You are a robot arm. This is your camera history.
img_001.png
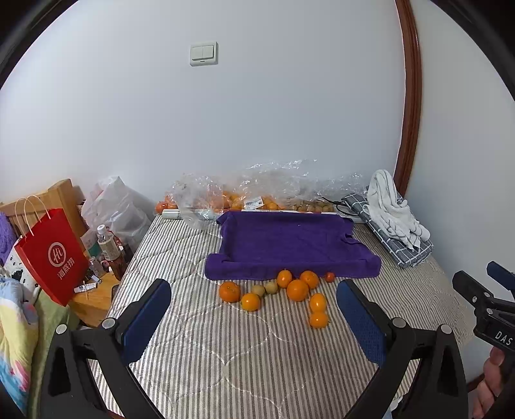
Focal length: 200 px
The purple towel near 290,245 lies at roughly 0.49 metres from the camera.
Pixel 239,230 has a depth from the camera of 0.53 metres.
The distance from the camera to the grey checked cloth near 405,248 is 0.45 metres.
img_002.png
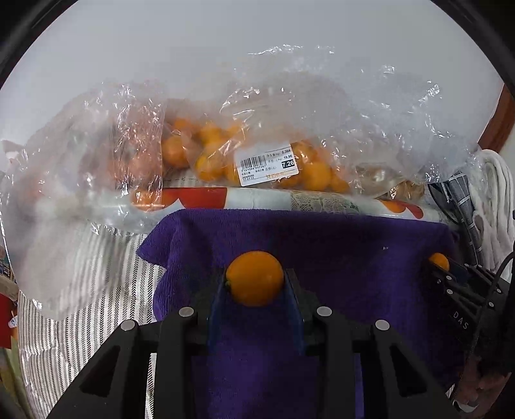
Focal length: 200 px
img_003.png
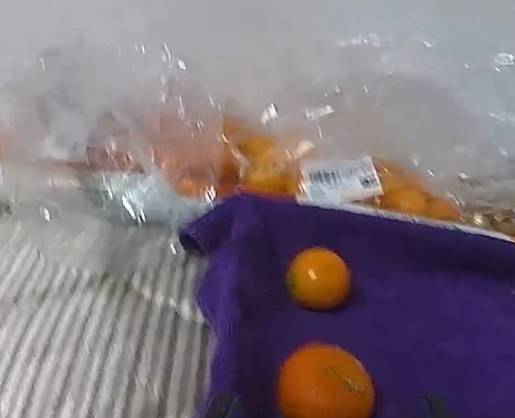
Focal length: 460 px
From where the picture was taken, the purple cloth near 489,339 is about 0.25 metres away.
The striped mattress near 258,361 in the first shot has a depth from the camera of 0.26 metres.
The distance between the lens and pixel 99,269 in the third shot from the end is 0.55 metres.
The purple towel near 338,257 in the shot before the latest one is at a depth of 0.16 metres.
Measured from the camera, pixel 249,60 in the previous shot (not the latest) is 0.16 metres away.
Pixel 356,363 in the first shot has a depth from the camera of 0.24 metres.
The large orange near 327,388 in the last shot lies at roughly 0.17 metres from the camera.
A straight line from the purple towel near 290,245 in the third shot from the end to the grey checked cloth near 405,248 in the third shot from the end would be 0.36 metres long.
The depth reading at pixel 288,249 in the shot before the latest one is 0.15 metres.
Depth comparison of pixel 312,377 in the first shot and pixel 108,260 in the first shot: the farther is pixel 108,260 in the first shot.
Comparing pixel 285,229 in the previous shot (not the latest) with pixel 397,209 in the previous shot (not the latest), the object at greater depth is pixel 397,209 in the previous shot (not the latest).
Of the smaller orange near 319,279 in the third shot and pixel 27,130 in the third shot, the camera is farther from pixel 27,130 in the third shot.
